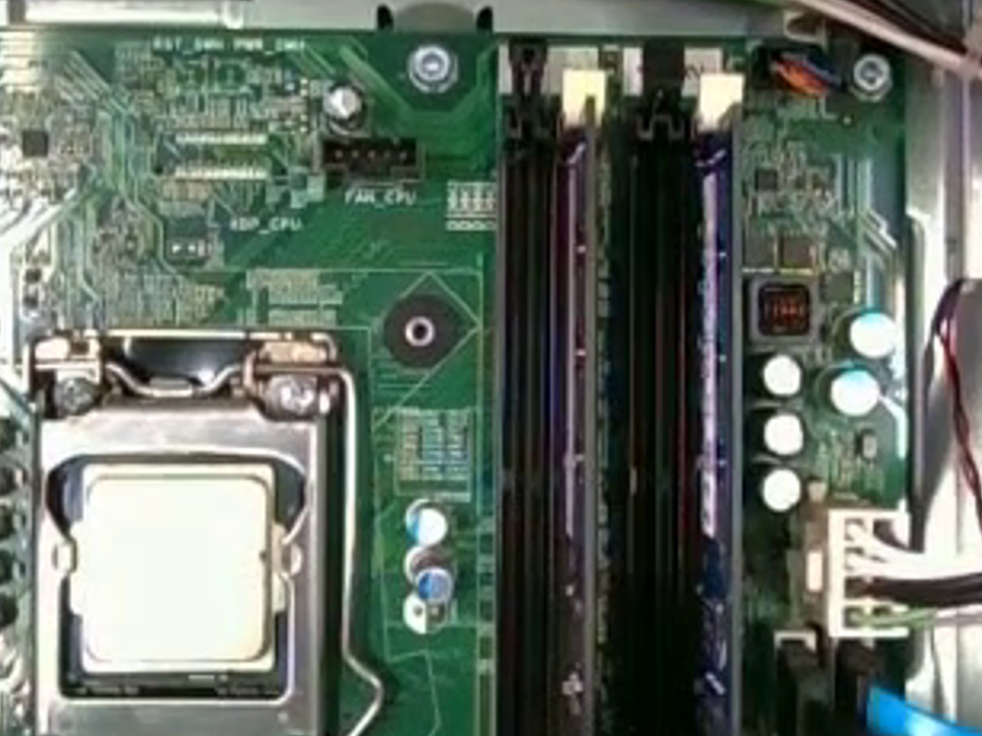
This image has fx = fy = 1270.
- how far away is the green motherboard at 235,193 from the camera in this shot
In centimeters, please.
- About 20.8 centimeters.
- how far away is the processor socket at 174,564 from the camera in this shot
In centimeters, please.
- About 20.0 centimeters.
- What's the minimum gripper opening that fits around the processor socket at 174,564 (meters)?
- That'd be about 0.031 meters.
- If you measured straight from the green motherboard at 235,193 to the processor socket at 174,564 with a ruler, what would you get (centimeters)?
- It's about 6.0 centimeters.
